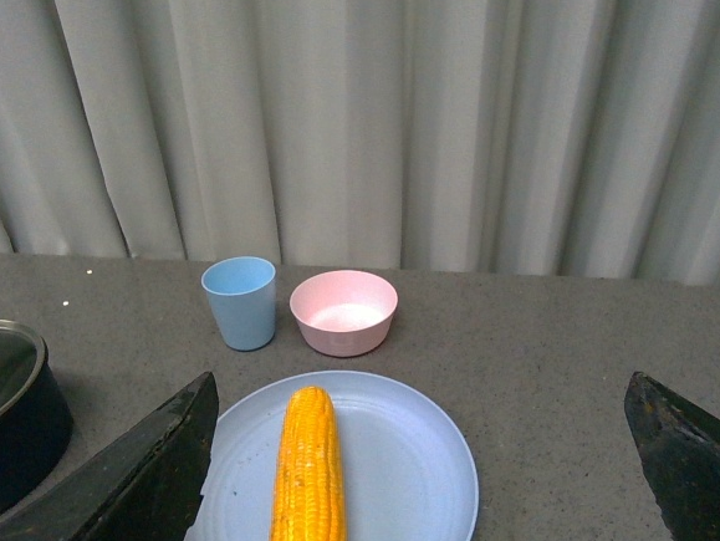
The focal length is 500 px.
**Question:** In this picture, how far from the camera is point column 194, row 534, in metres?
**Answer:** Around 0.345 m.

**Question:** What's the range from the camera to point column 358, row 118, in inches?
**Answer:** It's roughly 23.0 in from the lens.

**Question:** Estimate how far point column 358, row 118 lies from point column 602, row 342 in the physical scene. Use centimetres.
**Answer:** Close to 37.8 cm.

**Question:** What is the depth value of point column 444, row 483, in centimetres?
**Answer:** About 38.3 cm from the camera.

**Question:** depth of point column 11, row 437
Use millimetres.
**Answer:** 373 mm, roughly.

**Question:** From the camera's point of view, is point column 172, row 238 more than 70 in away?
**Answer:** no

